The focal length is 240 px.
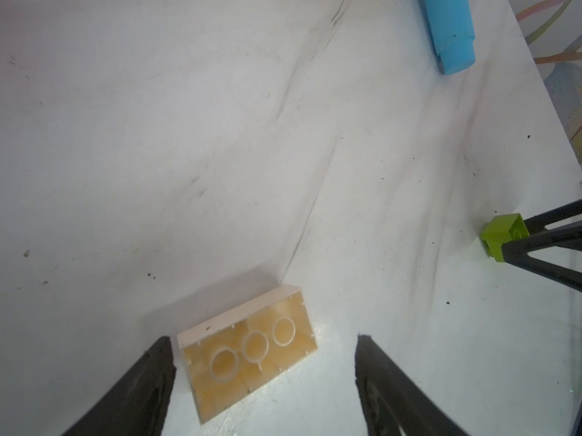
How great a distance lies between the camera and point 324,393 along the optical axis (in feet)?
0.51

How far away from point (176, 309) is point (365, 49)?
0.24 metres

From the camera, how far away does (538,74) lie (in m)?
0.39

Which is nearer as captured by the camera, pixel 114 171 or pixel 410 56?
pixel 114 171

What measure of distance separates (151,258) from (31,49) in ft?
0.36

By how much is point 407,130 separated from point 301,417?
0.22 m

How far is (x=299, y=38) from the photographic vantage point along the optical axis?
183 millimetres

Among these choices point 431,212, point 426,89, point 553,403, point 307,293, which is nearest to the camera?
point 307,293

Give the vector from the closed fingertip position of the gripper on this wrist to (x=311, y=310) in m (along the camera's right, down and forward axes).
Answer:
(0.023, 0.006, 0.062)

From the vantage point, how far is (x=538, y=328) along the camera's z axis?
0.937ft

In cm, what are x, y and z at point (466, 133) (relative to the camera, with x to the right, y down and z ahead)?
(18.2, -8.3, 27.6)

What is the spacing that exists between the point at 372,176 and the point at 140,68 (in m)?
0.17

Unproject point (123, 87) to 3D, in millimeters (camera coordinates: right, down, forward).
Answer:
(-89, -65, 120)

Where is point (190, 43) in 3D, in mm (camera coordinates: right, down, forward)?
(-61, -100, 141)

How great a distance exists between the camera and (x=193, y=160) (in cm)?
13.3

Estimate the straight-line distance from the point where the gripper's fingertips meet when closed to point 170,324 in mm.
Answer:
55

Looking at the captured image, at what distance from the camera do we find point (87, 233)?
0.10 metres

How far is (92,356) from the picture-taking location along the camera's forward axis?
0.330ft

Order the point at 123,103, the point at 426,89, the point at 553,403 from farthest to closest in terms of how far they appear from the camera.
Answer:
1. the point at 553,403
2. the point at 426,89
3. the point at 123,103

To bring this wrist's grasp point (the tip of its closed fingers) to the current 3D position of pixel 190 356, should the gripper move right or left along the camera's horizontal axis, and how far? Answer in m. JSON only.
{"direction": "left", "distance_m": 0.033}

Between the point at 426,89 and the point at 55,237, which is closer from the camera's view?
the point at 55,237

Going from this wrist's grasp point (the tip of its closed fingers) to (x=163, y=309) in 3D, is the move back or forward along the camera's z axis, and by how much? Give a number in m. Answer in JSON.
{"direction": "forward", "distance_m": 0.021}

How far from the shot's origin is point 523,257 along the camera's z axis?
0.22 m

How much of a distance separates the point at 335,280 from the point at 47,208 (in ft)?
0.53

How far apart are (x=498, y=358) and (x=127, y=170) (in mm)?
331

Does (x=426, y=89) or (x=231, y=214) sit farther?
(x=426, y=89)

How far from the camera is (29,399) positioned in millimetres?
89
